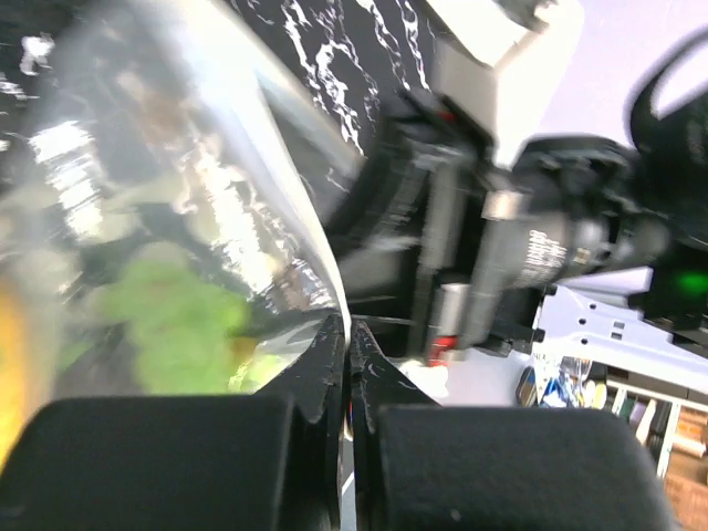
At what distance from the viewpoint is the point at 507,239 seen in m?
0.15

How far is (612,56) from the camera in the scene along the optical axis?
52.1 centimetres

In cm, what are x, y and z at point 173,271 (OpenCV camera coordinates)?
(-11.6, 0.1, 27.2)

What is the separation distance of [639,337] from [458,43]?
0.37 metres

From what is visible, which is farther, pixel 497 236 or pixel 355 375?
pixel 497 236

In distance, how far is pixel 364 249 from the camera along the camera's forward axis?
6.23 inches

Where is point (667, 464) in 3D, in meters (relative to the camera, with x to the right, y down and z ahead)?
(2.385, 1.487, 3.260)

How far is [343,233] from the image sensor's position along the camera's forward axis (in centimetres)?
17.0

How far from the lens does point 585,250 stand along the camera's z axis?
0.554 feet

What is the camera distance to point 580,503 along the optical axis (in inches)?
1.18

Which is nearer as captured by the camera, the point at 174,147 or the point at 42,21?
the point at 42,21

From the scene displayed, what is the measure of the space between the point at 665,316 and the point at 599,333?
0.22 m

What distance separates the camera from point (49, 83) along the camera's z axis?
0.23m

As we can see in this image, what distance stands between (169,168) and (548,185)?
0.23 meters

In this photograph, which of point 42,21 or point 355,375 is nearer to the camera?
point 355,375

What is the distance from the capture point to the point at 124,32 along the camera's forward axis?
0.842ft

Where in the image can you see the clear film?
(166,210)

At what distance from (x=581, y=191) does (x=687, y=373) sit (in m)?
0.31
